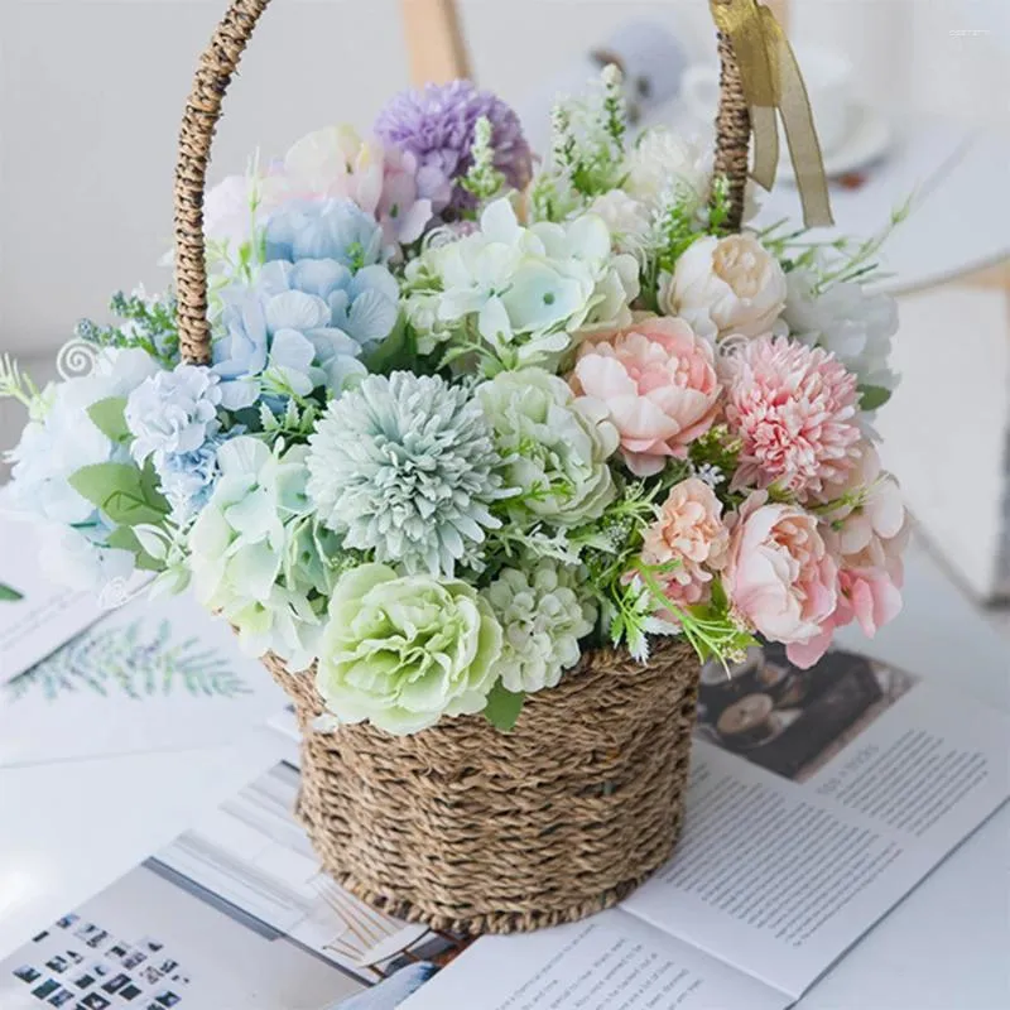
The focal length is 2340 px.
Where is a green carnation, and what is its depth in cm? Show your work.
Position in the image: (407, 649)
Endpoints: (321, 650), (500, 649)
Apparent size = sqrt((500 - 321)^2 + (650 - 649)^2) = 179 px
Real size: about 6.8 cm
Distance = focal length * real size / apparent size = 2340 * 6.8 / 179 = 88.9 cm
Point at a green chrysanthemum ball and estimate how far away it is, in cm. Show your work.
Position in the image: (407, 471)
Endpoints: (354, 390), (462, 557)
Apparent size = sqrt((462 - 354)^2 + (557 - 390)^2) = 199 px
Real size: about 7.5 cm
Distance = focal length * real size / apparent size = 2340 * 7.5 / 199 = 88.2 cm
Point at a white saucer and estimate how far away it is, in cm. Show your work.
Position in the image: (852, 147)
Endpoints: (783, 179), (890, 125)
Apparent size = sqrt((890 - 783)^2 + (179 - 125)^2) = 120 px
Real size: about 8.3 cm
Distance = focal length * real size / apparent size = 2340 * 8.3 / 120 = 161.8 cm
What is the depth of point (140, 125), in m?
1.633
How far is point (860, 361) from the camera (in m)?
1.013
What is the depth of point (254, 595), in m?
0.897
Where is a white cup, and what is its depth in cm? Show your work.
Position in the image: (818, 89)
Endpoints: (681, 87), (852, 96)
Apparent size = sqrt((852 - 681)^2 + (96 - 87)^2) = 171 px
Real size: about 11.8 cm
Distance = focal length * real size / apparent size = 2340 * 11.8 / 171 = 161.5 cm
